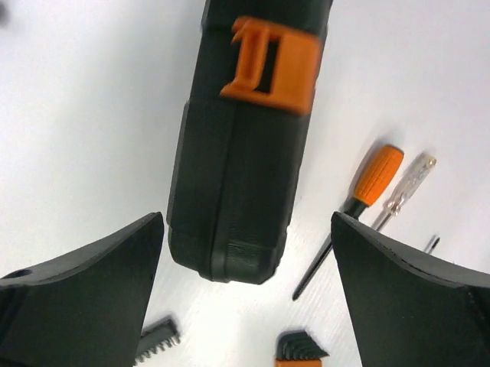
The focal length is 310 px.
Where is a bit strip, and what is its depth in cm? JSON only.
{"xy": [157, 336], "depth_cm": 29.4}
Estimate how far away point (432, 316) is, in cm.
6.9
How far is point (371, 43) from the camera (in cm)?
32.0
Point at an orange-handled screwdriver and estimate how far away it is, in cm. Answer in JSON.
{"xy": [375, 176], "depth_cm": 30.2}
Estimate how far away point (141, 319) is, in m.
0.124
